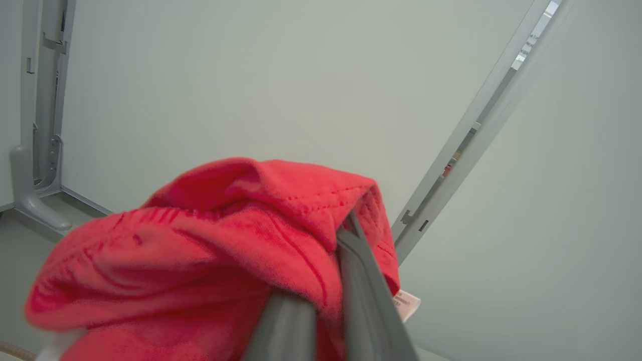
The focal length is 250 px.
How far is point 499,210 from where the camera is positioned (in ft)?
1.932

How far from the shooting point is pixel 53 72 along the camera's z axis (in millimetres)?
603

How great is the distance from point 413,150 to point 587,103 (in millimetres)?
362

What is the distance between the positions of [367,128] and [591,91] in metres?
0.463

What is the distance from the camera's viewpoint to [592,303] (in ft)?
2.026

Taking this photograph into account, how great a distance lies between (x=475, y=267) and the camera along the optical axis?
0.639m

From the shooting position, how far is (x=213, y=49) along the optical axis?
547mm

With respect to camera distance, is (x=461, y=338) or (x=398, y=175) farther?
(x=461, y=338)

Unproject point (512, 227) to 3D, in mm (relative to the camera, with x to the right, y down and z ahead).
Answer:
(470, 114, 595)

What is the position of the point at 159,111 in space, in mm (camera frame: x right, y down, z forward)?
(-410, -177, 621)

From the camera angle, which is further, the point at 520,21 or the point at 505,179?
the point at 505,179

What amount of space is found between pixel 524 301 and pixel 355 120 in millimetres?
662

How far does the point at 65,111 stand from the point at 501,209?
3.867 feet

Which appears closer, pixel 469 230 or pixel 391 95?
pixel 391 95

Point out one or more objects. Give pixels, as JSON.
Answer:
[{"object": "clothing", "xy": [210, 250]}]

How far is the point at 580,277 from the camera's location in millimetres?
603

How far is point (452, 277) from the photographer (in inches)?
25.86

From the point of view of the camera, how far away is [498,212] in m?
0.591
